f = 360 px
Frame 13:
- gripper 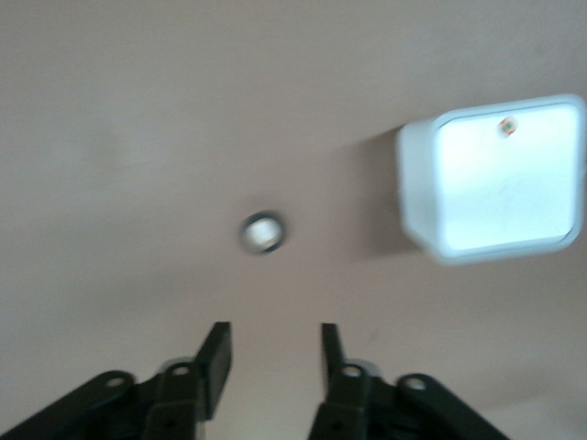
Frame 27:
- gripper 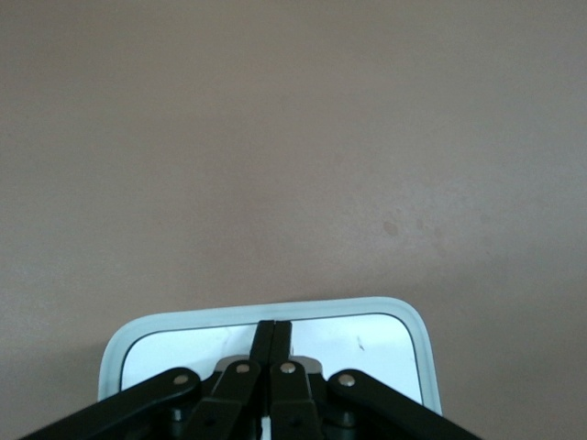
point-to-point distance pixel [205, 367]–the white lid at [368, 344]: 7.8 centimetres.
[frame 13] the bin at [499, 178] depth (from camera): 34.6 centimetres.
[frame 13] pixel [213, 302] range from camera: 49.5 centimetres.
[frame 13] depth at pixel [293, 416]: 54.2 centimetres.
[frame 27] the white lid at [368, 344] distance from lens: 17.5 centimetres.
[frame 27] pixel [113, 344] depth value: 16.2 centimetres.
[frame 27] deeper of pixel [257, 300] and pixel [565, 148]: Pixel [565, 148].
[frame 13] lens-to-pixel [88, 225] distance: 46.5 centimetres.
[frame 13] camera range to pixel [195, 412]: 9.6 centimetres.
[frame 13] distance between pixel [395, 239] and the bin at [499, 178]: 16.2 centimetres.
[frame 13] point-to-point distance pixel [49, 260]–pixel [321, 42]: 45.4 centimetres.
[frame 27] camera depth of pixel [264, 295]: 27.2 centimetres.
